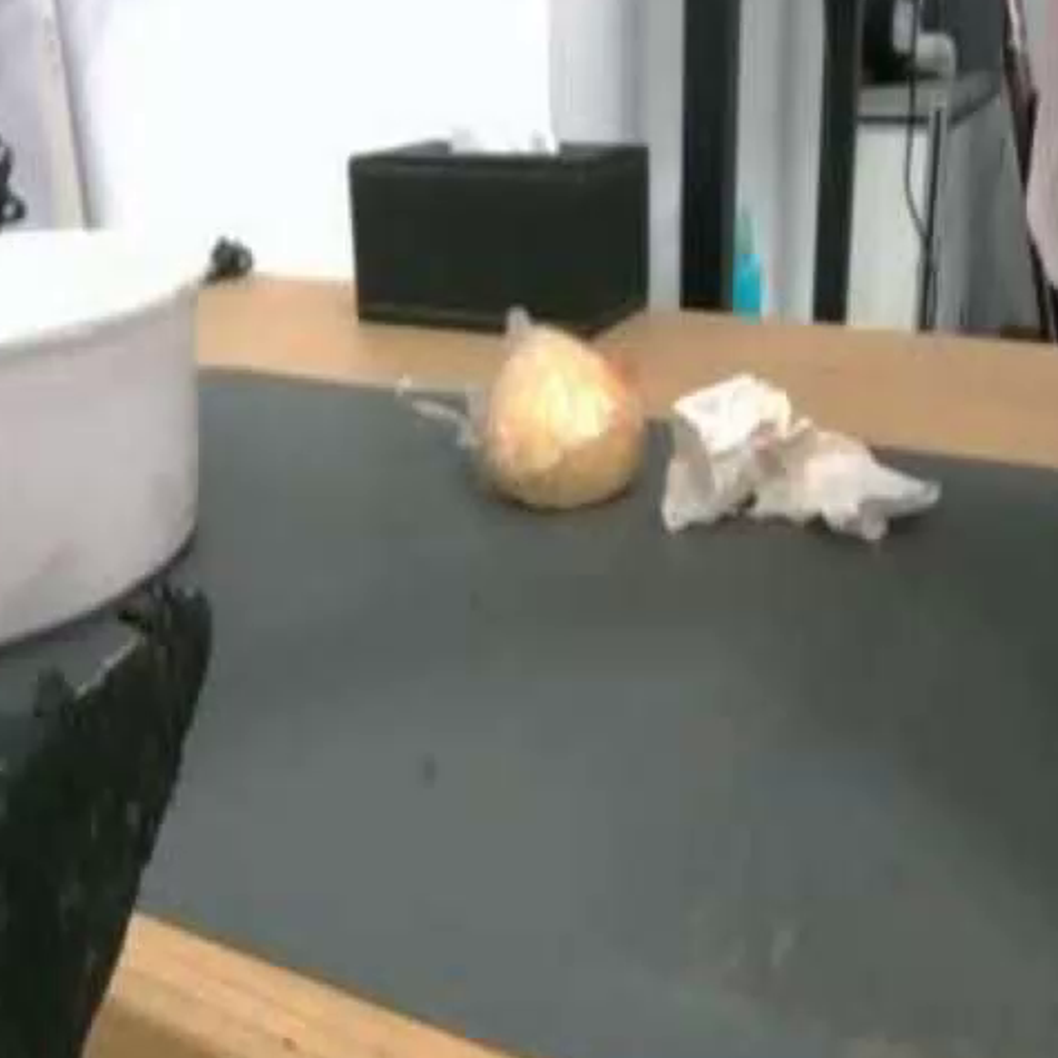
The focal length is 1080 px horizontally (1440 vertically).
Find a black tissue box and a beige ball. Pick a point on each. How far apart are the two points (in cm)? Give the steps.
Black tissue box: pixel (464, 241), depth: about 79.9 cm
Beige ball: pixel (562, 442), depth: about 49.7 cm
Difference across the image: about 16.6 cm
Depth difference = 79.9 - 49.7 = 30.2 cm
Total distance = sqrt(difference across the image^2 + depth difference^2) = sqrt(16.6^2 + 30.2^2) = 34.5 cm
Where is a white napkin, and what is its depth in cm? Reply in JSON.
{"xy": [753, 457], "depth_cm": 47.7}
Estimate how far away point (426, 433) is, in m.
0.617
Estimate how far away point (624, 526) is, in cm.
49.6
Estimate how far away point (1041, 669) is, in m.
0.382
